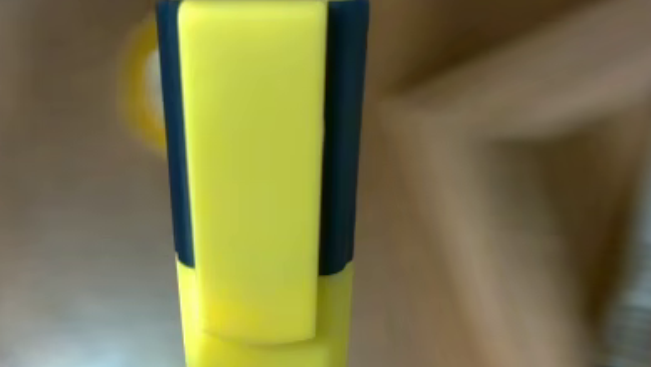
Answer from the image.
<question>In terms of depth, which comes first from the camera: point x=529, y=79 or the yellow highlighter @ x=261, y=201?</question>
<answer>The yellow highlighter @ x=261, y=201</answer>
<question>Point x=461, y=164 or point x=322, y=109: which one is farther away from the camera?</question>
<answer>Point x=461, y=164</answer>
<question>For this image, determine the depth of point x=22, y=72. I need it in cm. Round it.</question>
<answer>19 cm</answer>
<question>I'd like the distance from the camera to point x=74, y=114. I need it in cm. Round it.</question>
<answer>19 cm</answer>
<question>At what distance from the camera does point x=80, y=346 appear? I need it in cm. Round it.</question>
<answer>21 cm</answer>
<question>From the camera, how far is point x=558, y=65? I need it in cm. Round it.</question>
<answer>20 cm</answer>
